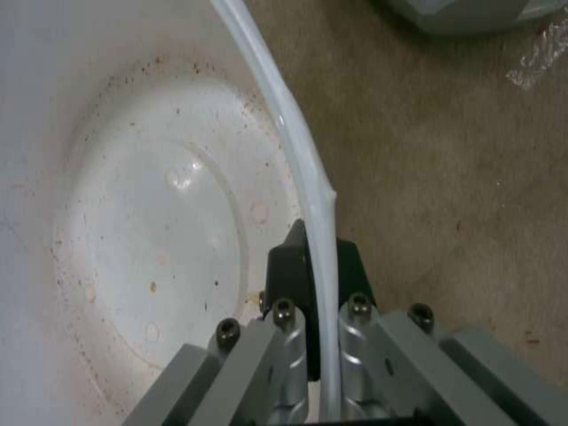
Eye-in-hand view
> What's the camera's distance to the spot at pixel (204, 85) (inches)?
7
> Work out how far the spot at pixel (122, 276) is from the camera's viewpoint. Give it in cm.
21
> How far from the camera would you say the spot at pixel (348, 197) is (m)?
0.63
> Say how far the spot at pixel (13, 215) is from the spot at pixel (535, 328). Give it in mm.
816
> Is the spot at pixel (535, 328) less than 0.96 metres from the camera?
yes
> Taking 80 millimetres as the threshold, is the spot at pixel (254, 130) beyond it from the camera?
yes
